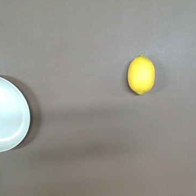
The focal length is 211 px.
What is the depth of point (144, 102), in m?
0.544
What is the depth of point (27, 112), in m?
0.533
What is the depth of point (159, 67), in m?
0.525
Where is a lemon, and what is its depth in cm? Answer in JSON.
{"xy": [141, 75], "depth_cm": 47.1}
